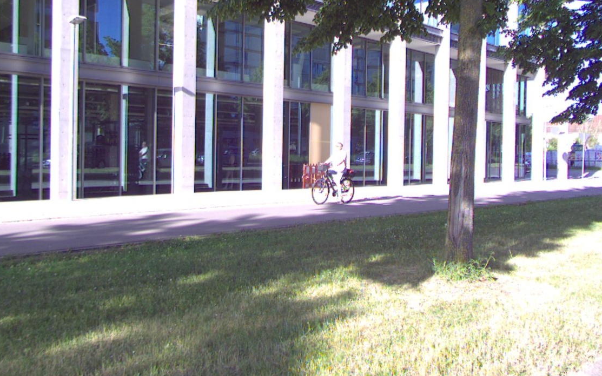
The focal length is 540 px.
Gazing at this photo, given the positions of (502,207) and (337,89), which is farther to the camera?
(337,89)

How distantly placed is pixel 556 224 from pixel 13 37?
15.5 metres

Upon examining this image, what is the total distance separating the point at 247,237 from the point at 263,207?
4.45 m

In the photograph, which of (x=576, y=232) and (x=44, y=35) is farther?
(x=44, y=35)

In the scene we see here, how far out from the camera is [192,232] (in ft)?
31.1

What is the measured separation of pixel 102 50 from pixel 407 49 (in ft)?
74.3

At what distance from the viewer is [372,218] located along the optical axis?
12.4 m

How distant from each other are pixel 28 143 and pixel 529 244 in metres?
14.3

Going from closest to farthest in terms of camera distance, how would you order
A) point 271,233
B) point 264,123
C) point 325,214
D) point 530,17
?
point 271,233 < point 325,214 < point 530,17 < point 264,123

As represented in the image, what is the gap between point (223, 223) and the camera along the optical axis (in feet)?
34.7

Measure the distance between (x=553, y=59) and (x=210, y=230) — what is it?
33.2ft

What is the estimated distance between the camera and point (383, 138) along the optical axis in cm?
2643

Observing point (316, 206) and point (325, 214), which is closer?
point (325, 214)

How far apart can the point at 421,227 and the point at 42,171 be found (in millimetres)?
10822

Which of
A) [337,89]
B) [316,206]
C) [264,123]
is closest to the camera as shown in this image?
[316,206]

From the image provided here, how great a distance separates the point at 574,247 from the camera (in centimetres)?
848

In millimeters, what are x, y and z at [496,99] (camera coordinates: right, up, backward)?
(12064, 5370, -34295)

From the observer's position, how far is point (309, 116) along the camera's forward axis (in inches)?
893

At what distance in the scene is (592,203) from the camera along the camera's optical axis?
643 inches

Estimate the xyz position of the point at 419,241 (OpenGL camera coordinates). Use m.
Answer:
(1.92, -0.83, -9.10)

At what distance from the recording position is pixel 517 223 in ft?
38.2

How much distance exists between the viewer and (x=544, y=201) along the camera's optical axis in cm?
1820

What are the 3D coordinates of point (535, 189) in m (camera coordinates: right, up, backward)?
(9.85, -0.04, -23.79)
